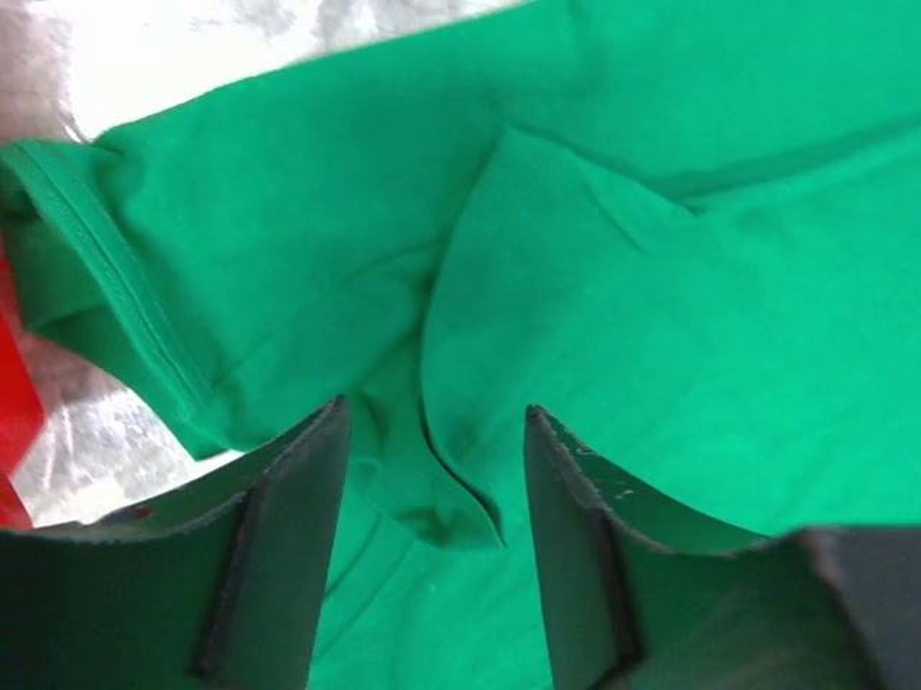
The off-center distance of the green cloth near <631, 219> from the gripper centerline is 7.2 centimetres to the right.
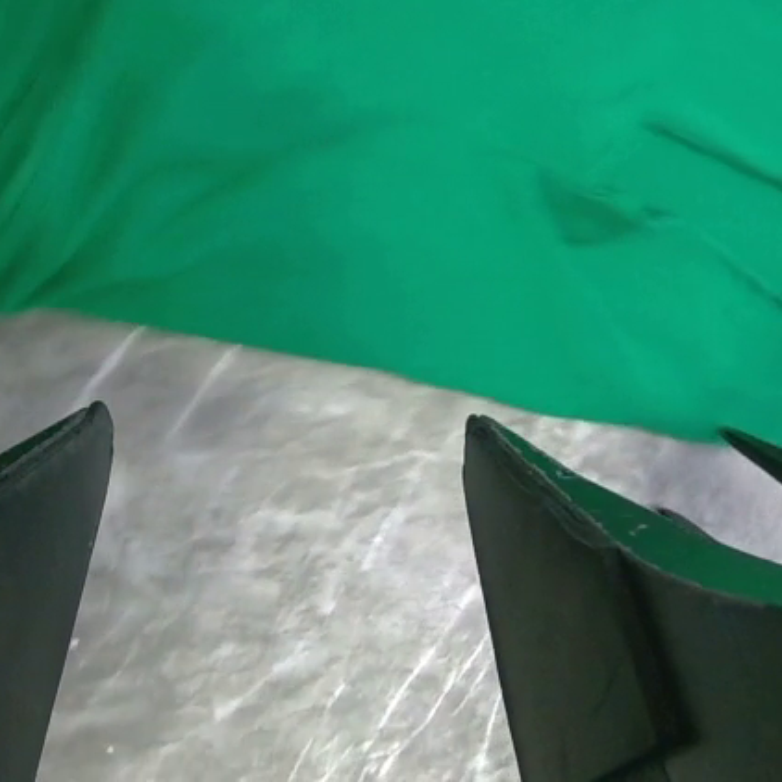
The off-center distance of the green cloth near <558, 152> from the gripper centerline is 9.6 centimetres to the right.
